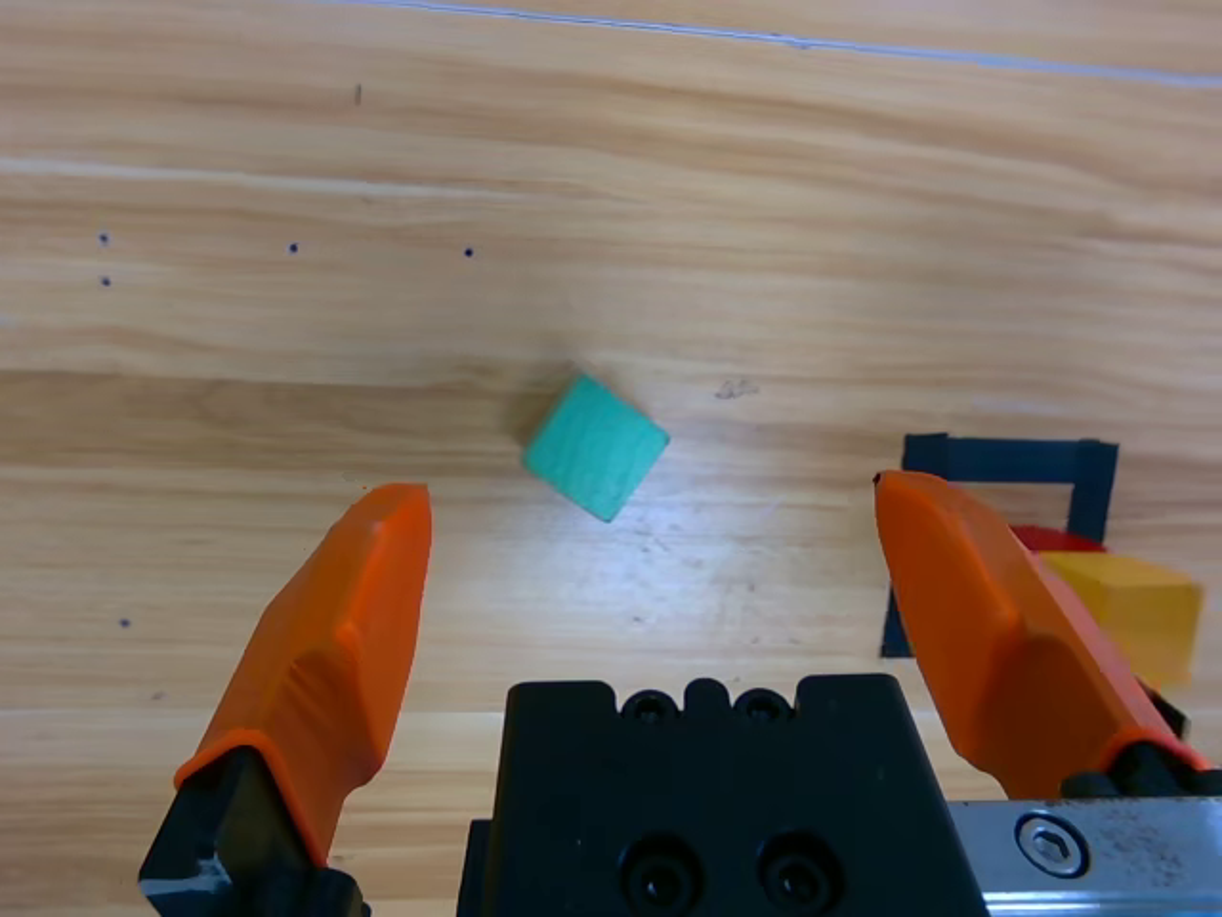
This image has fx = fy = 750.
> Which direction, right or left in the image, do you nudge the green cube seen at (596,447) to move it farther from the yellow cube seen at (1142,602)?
Left.
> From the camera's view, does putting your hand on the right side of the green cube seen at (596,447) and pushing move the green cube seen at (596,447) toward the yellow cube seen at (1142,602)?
No.
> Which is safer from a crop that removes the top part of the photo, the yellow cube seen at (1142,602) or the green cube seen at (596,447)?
The yellow cube.
